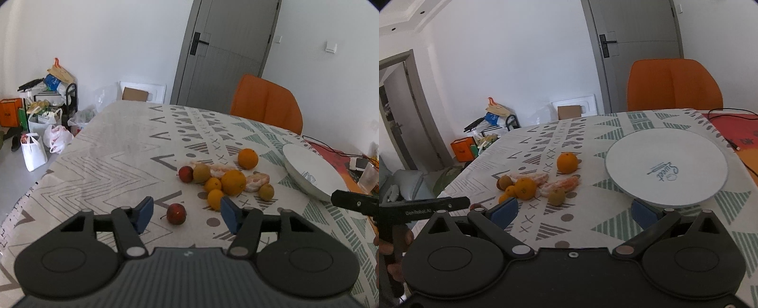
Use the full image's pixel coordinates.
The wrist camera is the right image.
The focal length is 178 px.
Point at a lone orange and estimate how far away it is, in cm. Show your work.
Pixel: (567, 162)
Edge pixels: (556, 164), (579, 162)
Apparent span = sqrt((579 - 556)**2 + (164 - 162)**2) = 23 px
Real span ~ 4.5 cm
Depth = focal length * real span / apparent span = 178 * 4.5 / 23 = 34.8 cm
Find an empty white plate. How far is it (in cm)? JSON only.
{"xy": [666, 165], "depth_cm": 28.4}
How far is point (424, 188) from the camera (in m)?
1.270
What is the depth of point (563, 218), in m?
0.249
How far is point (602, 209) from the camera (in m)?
0.247
